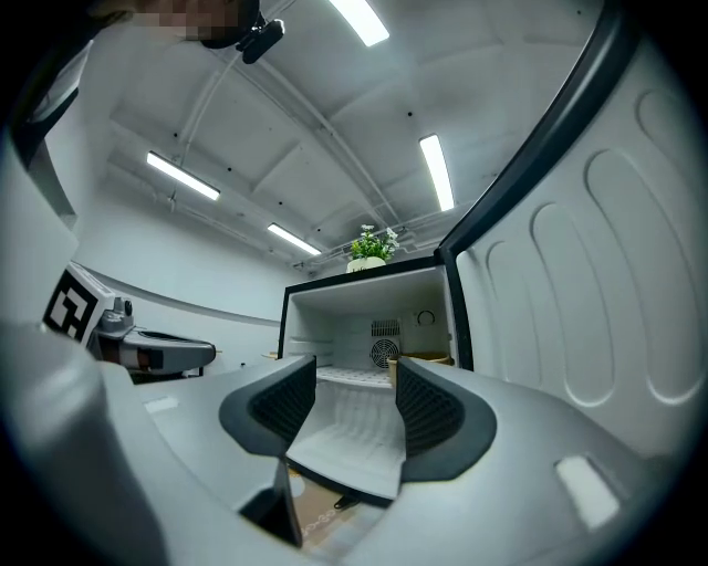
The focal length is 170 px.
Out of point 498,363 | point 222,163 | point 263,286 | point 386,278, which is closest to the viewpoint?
point 498,363

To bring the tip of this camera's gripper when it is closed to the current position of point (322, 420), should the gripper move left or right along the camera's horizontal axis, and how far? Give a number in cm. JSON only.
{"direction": "left", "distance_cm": 9.0}

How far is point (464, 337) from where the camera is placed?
0.568 ft

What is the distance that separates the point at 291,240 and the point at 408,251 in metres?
2.301

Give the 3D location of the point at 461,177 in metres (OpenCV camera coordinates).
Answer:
(1.899, -1.812, 2.422)

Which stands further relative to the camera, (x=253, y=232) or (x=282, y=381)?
(x=253, y=232)

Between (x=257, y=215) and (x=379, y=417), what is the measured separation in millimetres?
3634

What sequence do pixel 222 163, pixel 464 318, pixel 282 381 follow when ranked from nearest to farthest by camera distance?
pixel 282 381, pixel 464 318, pixel 222 163

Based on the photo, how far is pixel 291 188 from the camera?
261.5 cm

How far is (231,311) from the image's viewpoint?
9.994 feet

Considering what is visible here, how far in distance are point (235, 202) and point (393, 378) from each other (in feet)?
11.860

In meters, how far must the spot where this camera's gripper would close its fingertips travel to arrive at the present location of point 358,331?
0.425

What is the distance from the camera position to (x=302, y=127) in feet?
5.161

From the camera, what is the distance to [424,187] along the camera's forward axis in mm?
2674

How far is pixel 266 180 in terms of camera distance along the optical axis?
2.309m

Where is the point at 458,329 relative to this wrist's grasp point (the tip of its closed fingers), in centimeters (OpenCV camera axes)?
(13.6, 1.1, 7.9)

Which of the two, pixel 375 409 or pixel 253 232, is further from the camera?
pixel 253 232

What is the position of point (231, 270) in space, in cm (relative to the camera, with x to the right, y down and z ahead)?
(-269.3, -18.4, 316.1)

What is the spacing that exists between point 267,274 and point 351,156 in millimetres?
3245

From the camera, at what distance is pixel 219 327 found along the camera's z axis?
2.793 m

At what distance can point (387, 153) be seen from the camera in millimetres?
2128

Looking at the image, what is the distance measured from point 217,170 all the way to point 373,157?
251.8 centimetres

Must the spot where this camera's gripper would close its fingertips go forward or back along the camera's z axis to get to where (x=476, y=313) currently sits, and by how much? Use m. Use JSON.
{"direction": "forward", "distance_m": 0.050}

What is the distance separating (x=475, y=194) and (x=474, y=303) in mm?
3805

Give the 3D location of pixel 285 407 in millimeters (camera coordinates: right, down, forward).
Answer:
(-33, 60, 64)

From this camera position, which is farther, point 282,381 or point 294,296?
point 294,296

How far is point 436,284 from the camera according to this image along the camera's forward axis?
0.310 meters
